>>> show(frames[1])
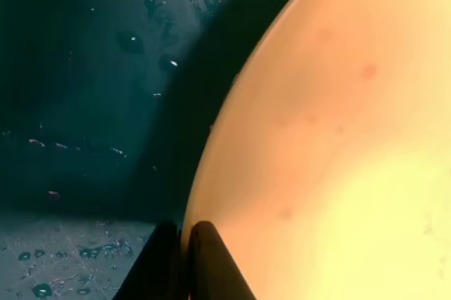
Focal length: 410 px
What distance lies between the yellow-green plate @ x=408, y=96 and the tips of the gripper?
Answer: Around 77mm
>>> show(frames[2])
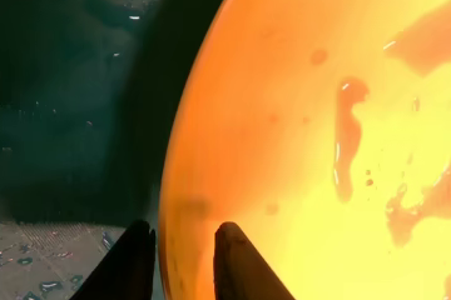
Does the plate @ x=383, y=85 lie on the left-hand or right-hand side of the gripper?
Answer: Right
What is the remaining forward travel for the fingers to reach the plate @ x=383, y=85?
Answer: Around 35mm
